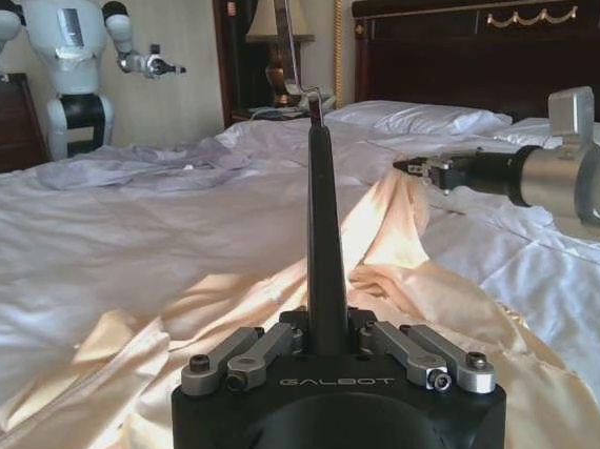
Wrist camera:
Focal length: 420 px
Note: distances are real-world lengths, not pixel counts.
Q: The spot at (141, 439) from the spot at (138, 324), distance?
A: 16.2 centimetres
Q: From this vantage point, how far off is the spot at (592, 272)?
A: 67.4 centimetres
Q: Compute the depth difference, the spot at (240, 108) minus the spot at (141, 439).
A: 346.7 centimetres
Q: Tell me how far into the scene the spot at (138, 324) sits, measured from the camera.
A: 51.9 centimetres
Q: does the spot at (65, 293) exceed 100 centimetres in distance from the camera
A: no
